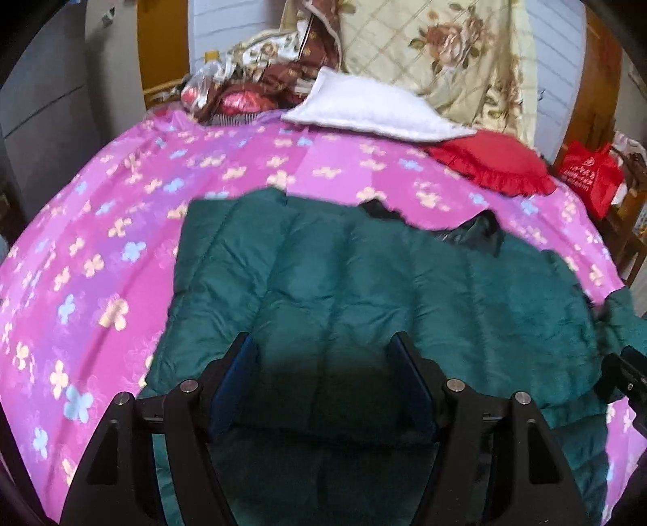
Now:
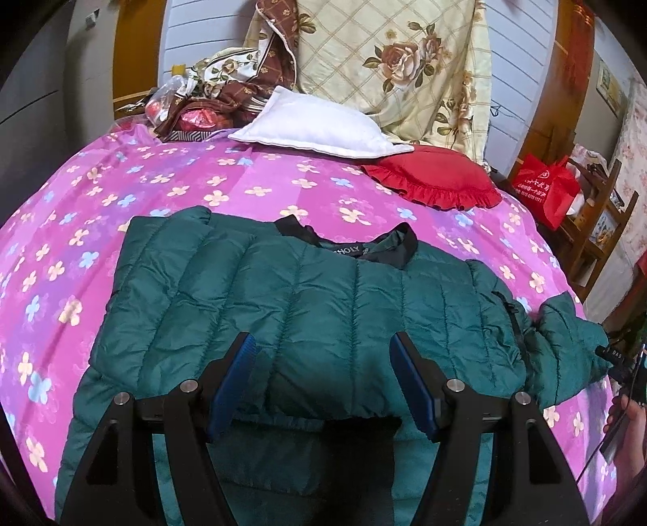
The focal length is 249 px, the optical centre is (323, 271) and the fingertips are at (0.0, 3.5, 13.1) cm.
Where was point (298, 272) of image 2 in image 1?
[409, 262]
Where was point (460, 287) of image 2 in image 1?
[548, 279]
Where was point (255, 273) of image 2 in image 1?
[365, 265]
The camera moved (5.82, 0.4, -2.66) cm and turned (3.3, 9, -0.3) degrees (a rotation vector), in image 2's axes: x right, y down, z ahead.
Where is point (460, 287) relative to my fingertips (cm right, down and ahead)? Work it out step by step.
Same point in image 1: (548, 279)
Lens distortion: too large to triangulate
Depth ≈ 24.3 cm
Right of the camera ≈ 15.0 cm
Down from the camera ≈ 1.8 cm
Offset = (right, down, depth) - fingertips = (15.0, 1.8, 24.3) - (0.0, 3.5, 13.1) = (15.0, -1.7, 11.2) cm
Between the fingers? no
